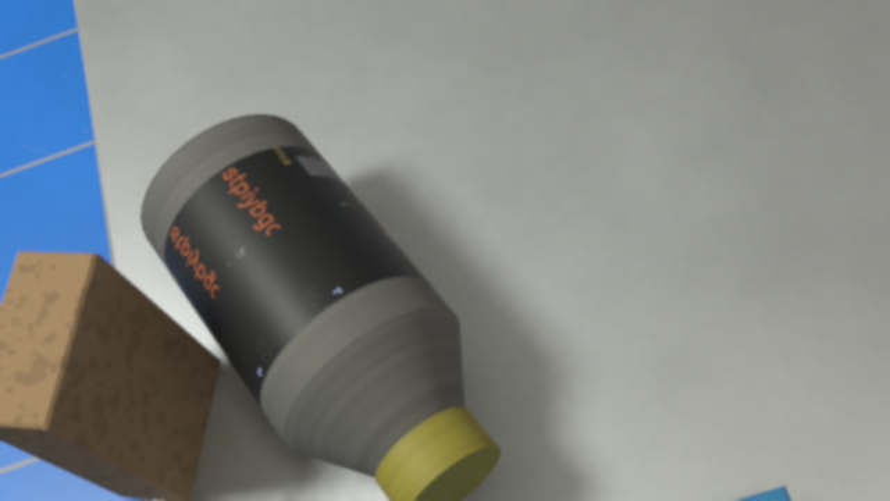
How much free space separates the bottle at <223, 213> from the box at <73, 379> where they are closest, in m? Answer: 0.005
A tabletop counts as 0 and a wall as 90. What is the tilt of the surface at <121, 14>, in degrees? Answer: 0
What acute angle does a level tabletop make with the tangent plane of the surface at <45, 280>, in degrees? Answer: 0
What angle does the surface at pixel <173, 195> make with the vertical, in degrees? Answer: 63
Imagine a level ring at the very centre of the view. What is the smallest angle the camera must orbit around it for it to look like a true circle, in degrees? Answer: 28
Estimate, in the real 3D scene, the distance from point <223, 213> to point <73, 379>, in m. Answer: 0.059
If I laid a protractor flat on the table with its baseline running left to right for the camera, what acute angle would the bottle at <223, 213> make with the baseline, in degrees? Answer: 53
